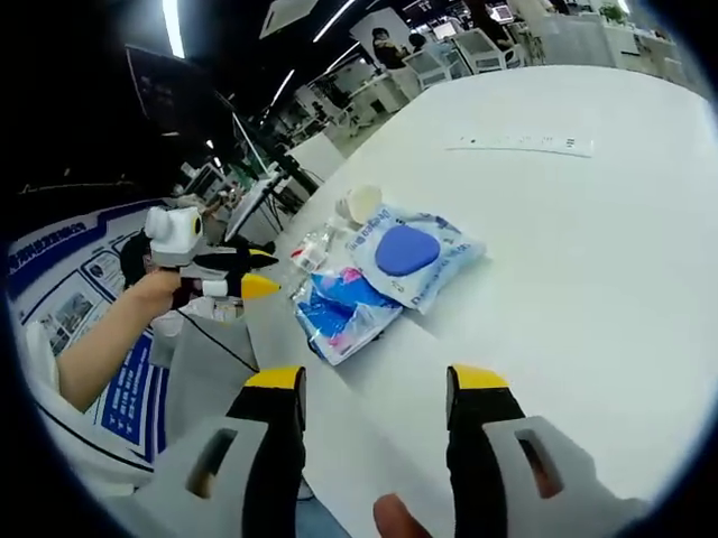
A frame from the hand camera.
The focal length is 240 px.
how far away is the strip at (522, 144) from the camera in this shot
about 30.3cm
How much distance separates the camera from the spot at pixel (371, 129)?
about 372.9cm
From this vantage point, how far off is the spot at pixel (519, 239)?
about 22.5cm
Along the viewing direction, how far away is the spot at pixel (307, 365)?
about 30.8cm
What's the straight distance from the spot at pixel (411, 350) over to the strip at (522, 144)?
about 36.8cm
